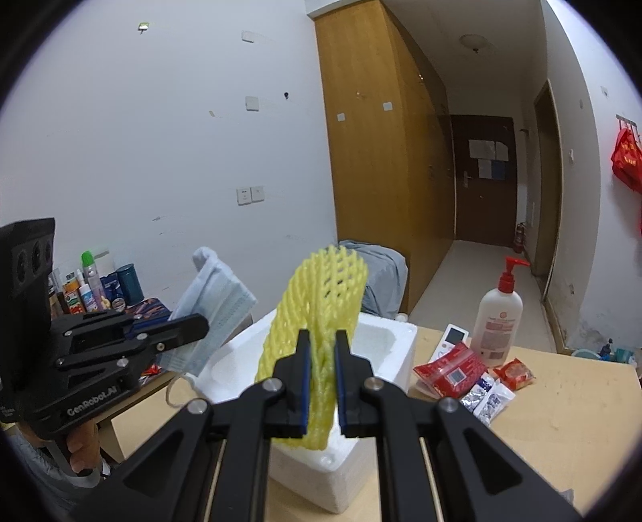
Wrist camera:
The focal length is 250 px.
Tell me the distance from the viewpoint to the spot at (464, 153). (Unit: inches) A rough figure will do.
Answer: 118
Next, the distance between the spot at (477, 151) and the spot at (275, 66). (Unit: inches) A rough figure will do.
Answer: 128
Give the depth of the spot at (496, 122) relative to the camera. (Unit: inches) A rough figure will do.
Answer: 97
